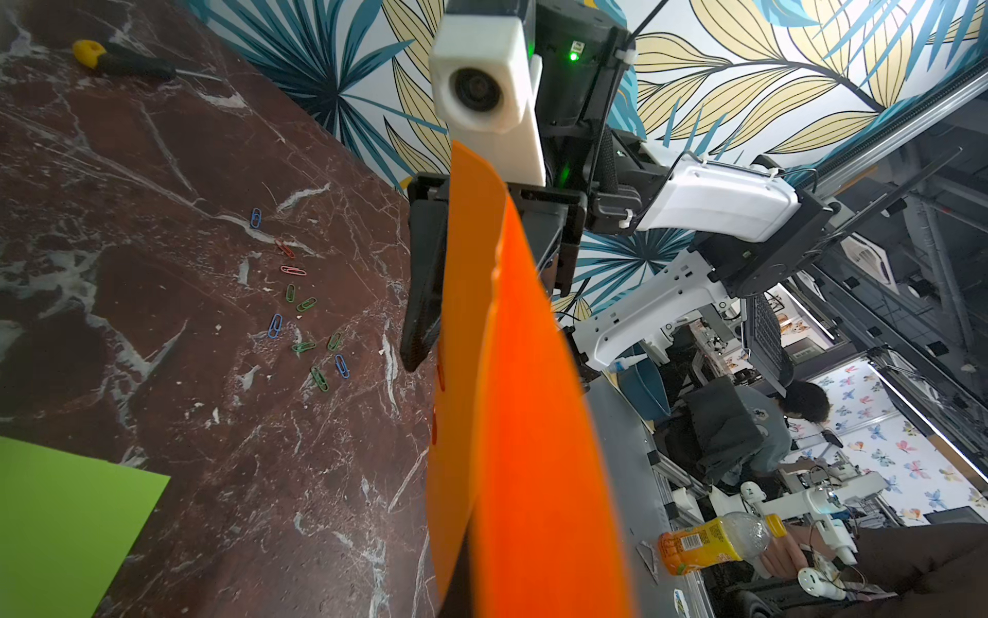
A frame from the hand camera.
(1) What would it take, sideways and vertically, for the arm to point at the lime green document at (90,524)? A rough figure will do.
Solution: Left by 9 in, down by 4 in
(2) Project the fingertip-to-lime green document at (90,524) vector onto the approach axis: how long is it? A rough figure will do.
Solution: About 3 in
